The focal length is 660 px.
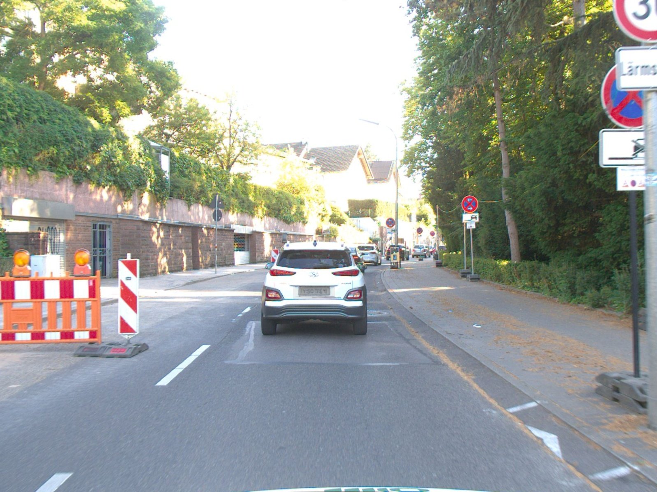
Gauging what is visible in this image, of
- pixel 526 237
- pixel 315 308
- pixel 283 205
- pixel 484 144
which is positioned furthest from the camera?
pixel 283 205

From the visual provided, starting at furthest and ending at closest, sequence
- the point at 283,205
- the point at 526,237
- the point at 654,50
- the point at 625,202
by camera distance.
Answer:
the point at 283,205, the point at 526,237, the point at 625,202, the point at 654,50

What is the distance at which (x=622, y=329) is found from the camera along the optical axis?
411 inches

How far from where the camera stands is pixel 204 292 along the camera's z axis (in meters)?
20.9

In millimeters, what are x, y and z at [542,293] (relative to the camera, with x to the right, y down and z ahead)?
(5375, 1144, 16581)

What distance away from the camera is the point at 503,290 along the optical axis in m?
18.8

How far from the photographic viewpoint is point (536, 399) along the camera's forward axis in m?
6.28

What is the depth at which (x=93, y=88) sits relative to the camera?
33.5m

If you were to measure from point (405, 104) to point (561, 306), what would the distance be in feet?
140

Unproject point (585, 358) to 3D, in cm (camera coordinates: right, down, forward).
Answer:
(316, 132, 809)

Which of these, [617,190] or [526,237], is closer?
[617,190]

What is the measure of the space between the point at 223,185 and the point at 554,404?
4000cm

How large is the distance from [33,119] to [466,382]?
19021 mm

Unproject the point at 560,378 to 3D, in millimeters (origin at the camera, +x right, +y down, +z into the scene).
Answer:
(2513, 1364, 7132)

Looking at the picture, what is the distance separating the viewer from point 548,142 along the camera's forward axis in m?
13.7

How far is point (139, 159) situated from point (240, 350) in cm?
2214

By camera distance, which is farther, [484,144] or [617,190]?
[484,144]

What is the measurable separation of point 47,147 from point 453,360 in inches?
706

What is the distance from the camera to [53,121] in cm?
2290

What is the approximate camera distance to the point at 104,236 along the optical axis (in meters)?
28.1

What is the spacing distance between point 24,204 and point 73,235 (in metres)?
3.26

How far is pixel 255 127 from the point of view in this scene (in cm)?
4897

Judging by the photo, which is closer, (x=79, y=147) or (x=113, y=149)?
(x=79, y=147)
